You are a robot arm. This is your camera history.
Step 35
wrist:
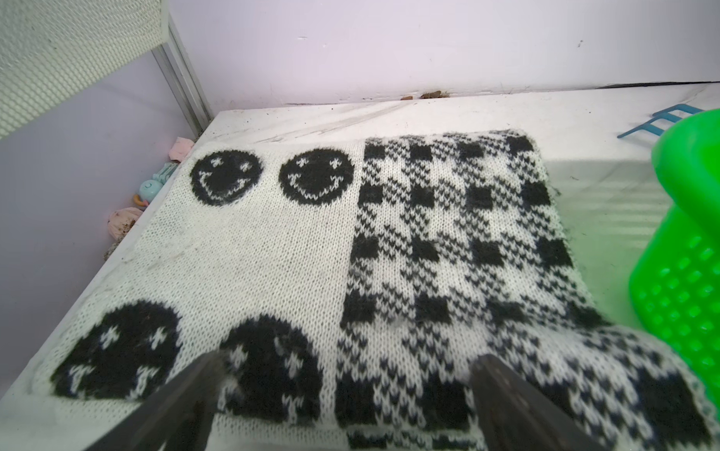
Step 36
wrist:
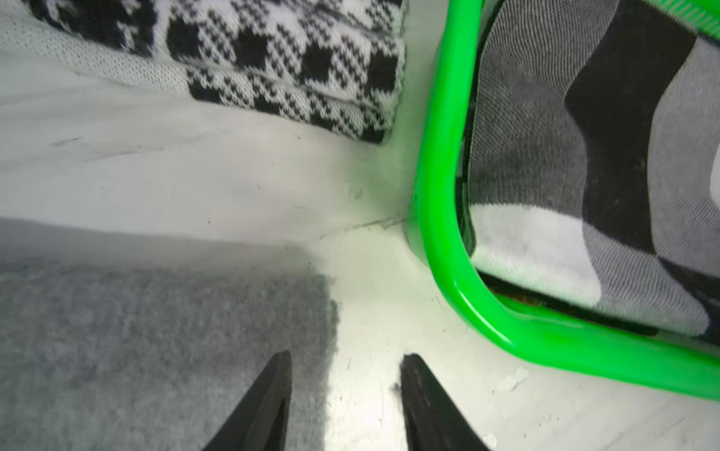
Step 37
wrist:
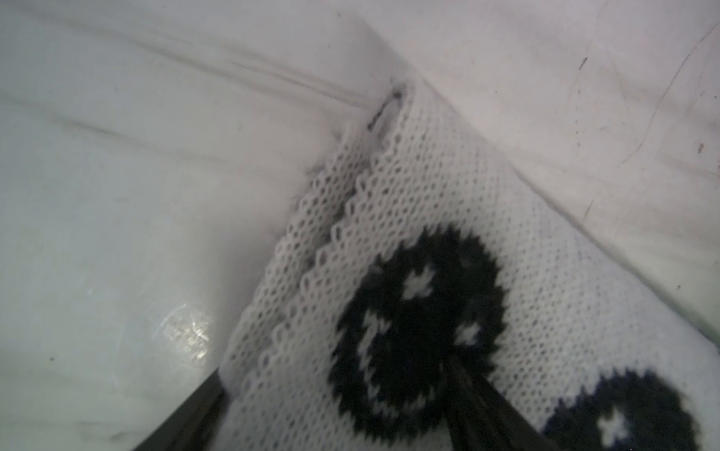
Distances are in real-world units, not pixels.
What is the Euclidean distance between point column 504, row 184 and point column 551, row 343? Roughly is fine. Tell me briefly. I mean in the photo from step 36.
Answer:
approx 9 cm
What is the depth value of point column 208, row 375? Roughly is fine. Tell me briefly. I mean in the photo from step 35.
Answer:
Somewhere near 9 cm.
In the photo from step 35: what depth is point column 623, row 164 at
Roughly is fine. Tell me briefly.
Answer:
Approximately 27 cm.
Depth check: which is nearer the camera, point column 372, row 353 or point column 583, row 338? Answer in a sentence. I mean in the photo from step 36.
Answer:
Point column 583, row 338 is closest.
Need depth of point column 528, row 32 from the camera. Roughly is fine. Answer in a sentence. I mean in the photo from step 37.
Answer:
Its depth is about 12 cm.
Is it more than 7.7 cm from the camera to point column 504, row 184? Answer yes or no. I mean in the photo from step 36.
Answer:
yes
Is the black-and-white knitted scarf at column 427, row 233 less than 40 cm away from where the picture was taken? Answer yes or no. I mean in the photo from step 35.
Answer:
yes
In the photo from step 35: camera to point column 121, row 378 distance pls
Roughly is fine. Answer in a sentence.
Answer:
Its depth is about 13 cm.
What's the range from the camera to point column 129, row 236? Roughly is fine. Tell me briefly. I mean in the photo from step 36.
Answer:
16 cm or so.
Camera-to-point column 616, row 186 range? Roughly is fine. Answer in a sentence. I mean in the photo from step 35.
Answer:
Point column 616, row 186 sits about 25 cm away.
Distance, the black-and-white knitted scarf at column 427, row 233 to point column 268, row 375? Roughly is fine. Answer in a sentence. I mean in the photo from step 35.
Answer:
They're about 12 cm apart.
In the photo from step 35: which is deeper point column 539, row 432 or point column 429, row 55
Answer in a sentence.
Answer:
Point column 429, row 55 is the farther one.
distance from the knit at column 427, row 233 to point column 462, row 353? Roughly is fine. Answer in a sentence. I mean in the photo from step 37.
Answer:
It's about 4 cm.
